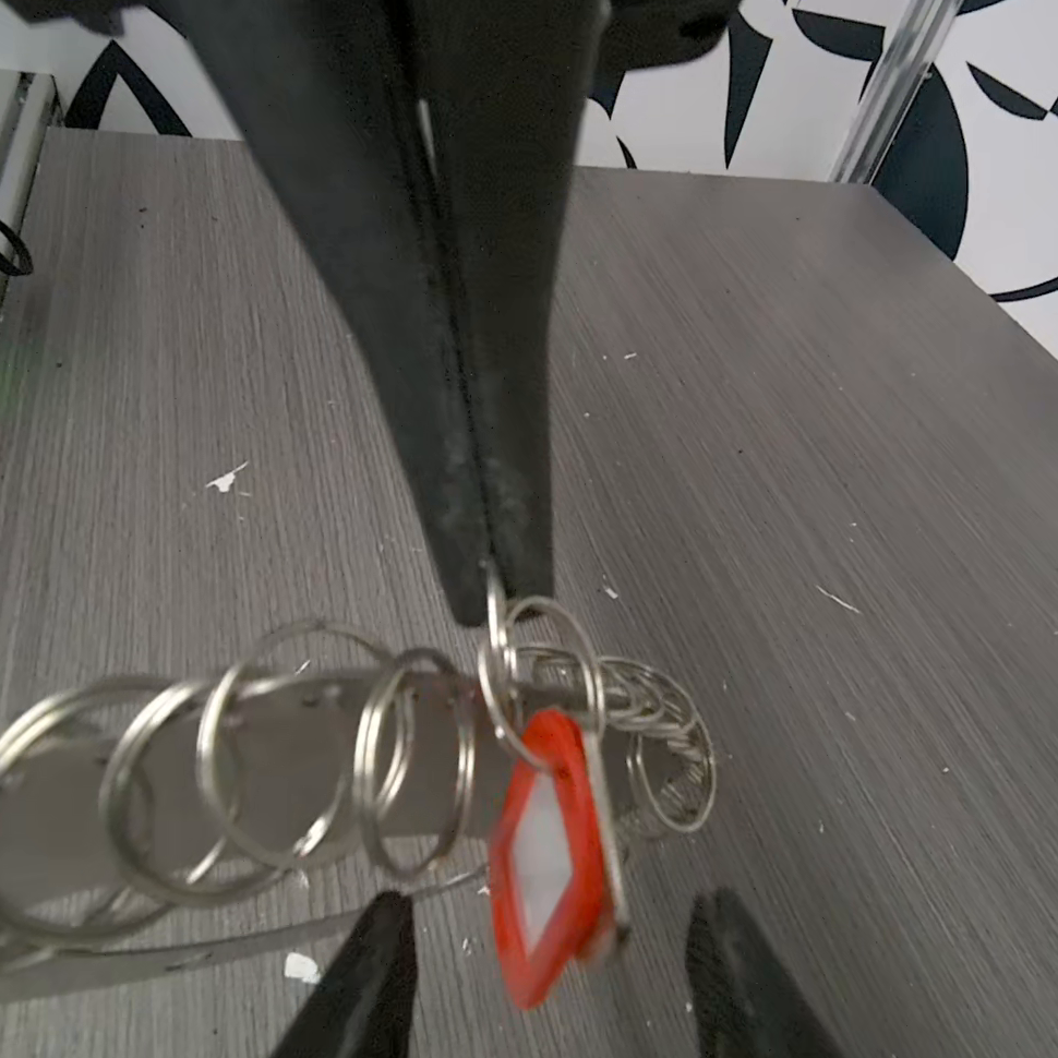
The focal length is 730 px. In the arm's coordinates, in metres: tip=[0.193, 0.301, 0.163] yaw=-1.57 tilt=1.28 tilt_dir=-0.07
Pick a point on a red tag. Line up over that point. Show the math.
Red tag: pixel (552, 914)
Going straight down, the gripper lands at: (551, 924)
Gap right in the image: about -0.003 m
Gap up in the image: about -0.003 m
Image right, in the arm's axes = (cos(yaw), sin(yaw)) = (cos(-1.57), sin(-1.57)) = (0.001, -1.000)
Image up, in the arm's axes = (-sin(yaw), cos(yaw)) = (1.000, 0.001)
Move = gap right * image right + gap up * image up = -0.003 * (0.001, -1.000) + (-0.003) * (1.000, 0.001) = (-0.003, 0.003) m
Target = tip + move = (0.193, 0.301) + (-0.003, 0.003) = (0.190, 0.304) m
Distance to move = sqrt((-0.003)^2 + 0.003^2) = 0.004 m
Lined up before moving (within 0.02 m)? 0.004 < 0.02, so yes
